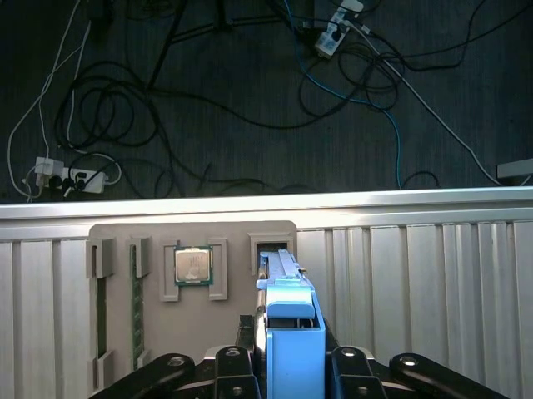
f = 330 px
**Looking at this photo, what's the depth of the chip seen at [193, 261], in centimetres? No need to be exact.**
31

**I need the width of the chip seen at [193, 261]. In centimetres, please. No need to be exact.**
3

